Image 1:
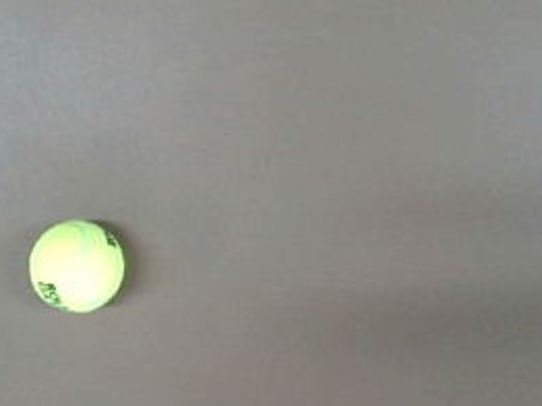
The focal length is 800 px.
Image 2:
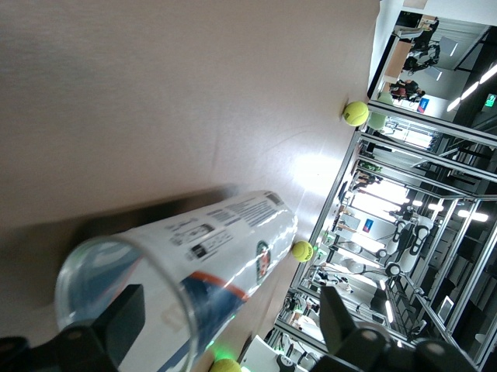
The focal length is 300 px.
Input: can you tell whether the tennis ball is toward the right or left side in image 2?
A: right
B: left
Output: A
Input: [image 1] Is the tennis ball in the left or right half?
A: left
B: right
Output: A
